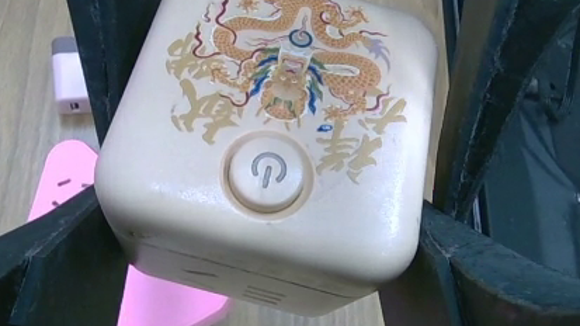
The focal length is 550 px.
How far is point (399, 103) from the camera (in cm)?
10.3
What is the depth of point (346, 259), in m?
0.091
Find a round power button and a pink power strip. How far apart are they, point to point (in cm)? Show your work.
Round power button: pixel (267, 163), depth ≈ 9.4 cm
Pink power strip: pixel (162, 314), depth ≈ 28.1 cm
Difference across the image ≈ 10.7 cm
Depth difference = 28.1 − 9.4 = 18.7 cm
Straight-line distance = √(difference across the image² + depth difference²) = √(10.7² + 18.7²) = 21.5 cm
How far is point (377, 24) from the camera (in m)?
0.111
